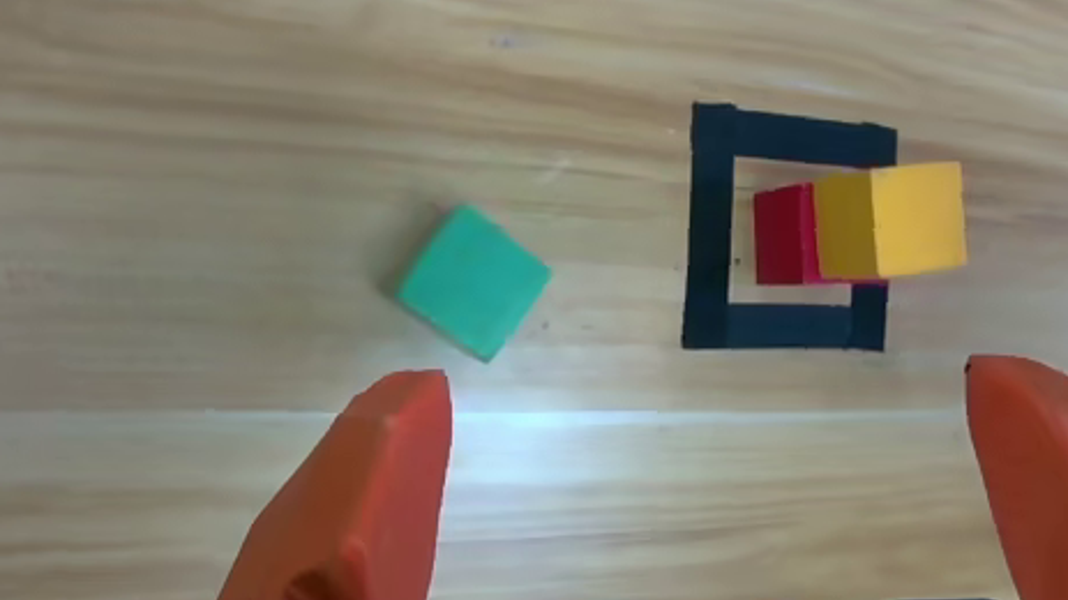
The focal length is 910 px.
How far from the camera would you say the green cube seen at [476, 282] is?
A. 31.2 centimetres
B. 61.9 centimetres
C. 15.7 centimetres
A

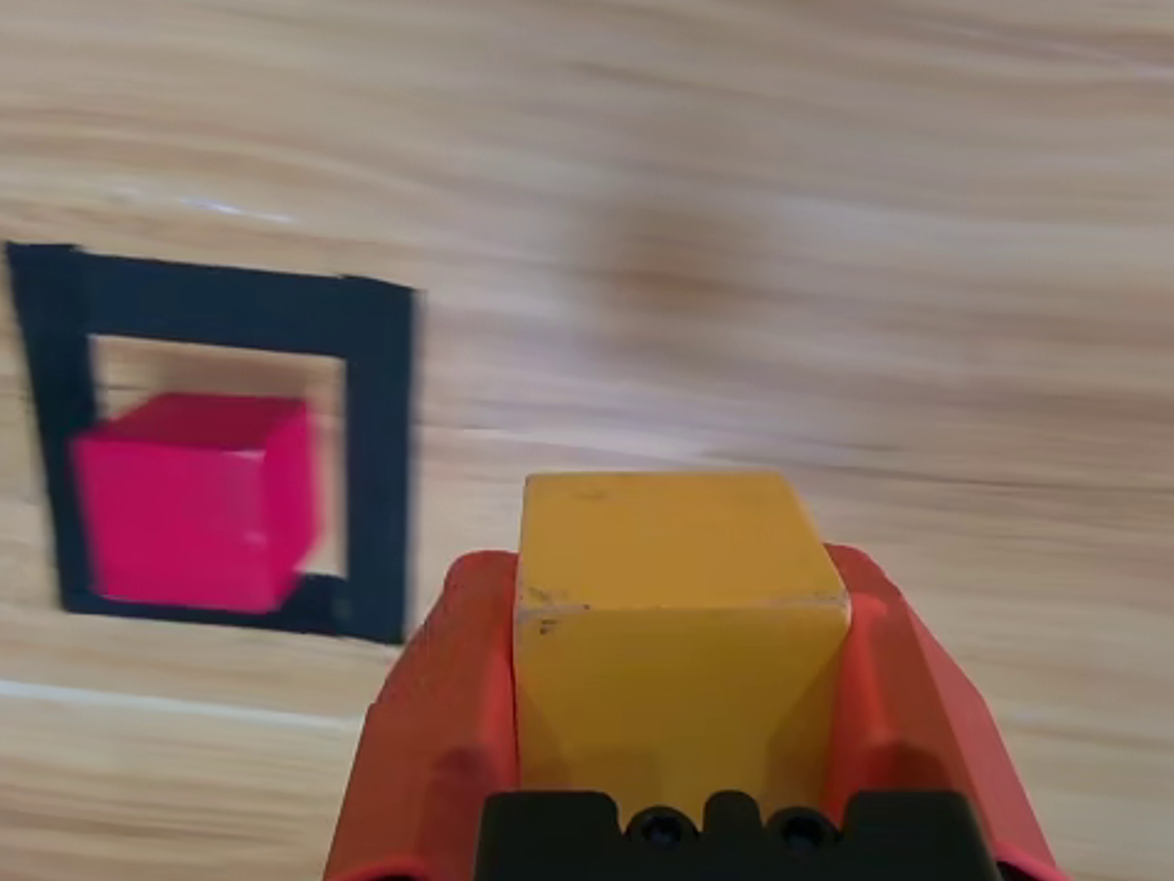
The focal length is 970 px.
How far from the camera would you say the yellow cube seen at [684, 615] is?
A. 11.6 centimetres
B. 18.8 centimetres
A

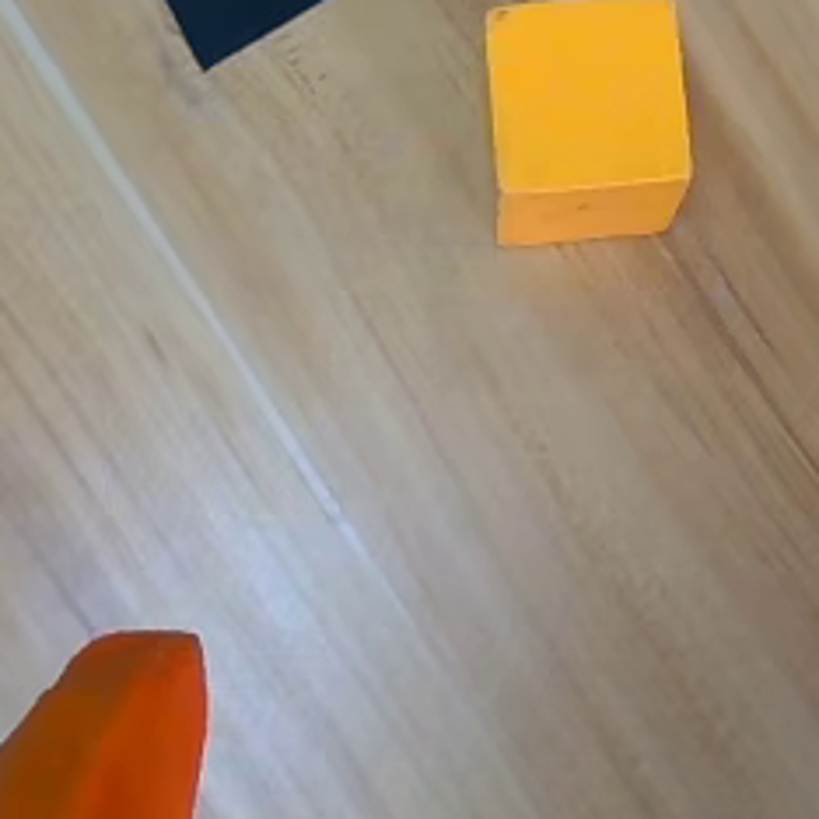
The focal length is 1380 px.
How far from the camera would you say the yellow cube seen at [586, 71] is?
A. 27.4 centimetres
B. 17.3 centimetres
C. 68.2 centimetres
D. 43.2 centimetres
A

